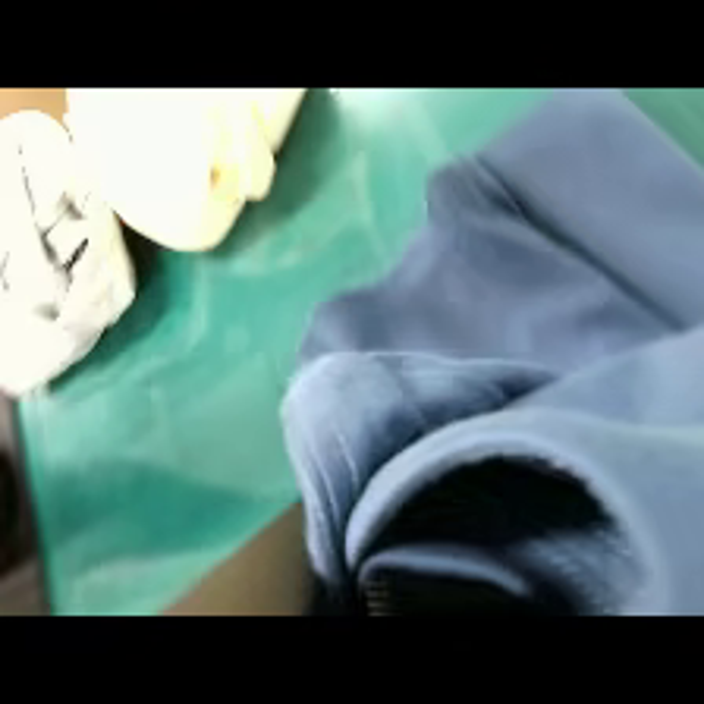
Estimate the camera's range to point (312,124).
(a) 0.919 metres
(b) 0.451 metres
Answer: b
depth from camera for point (146,476)
(a) 0.718 metres
(b) 0.478 metres
Answer: b
For this image, determine the depth of point (315,121).
(a) 0.243 metres
(b) 0.131 metres
(c) 0.449 metres
(d) 0.831 metres
Answer: c
What's the range from the camera to point (249,271)?
(a) 0.235 metres
(b) 0.459 metres
(c) 0.121 metres
(d) 0.062 metres
Answer: b
For this image, determine the depth of point (231,177).
(a) 0.205 metres
(b) 0.681 metres
(c) 0.306 metres
(d) 0.456 metres
Answer: d
What's the length of the vector from point (249,271) to point (231,177)?
(a) 0.061 metres
(b) 0.033 metres
Answer: a
How far does point (268,165) lie from the point of view of this shot?
(a) 0.095 metres
(b) 0.209 metres
(c) 0.457 metres
(d) 1.001 metres
Answer: c
how far away is point (331,161) from the camera in this shot
(a) 0.251 metres
(b) 0.435 metres
Answer: b
